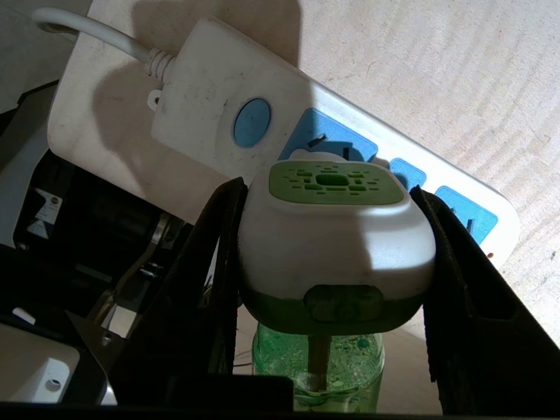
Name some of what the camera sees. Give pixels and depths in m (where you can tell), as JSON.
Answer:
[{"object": "blue button", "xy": [252, 122], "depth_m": 0.163}, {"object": "green liquid bottle", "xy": [319, 365]}]

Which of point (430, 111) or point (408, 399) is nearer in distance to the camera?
point (430, 111)

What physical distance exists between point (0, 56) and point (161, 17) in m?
0.944

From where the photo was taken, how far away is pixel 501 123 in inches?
7.23

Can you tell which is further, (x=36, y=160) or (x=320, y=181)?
(x=36, y=160)

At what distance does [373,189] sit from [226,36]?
0.095 meters

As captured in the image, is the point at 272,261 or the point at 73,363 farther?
the point at 73,363

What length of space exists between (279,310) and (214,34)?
11.6 cm

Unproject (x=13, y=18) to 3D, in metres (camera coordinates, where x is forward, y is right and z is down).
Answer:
(0.845, -0.576, -0.414)

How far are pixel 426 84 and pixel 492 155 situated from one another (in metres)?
0.051

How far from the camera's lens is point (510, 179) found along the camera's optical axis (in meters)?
0.194

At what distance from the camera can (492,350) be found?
68 millimetres

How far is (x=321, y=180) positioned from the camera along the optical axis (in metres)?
0.102

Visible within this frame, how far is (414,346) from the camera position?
9.16 inches

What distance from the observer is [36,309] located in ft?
1.162

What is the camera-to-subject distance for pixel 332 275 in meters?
0.083

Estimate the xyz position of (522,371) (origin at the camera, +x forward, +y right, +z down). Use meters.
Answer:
(0.065, 0.043, 0.029)

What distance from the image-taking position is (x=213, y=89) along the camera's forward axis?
0.159 meters
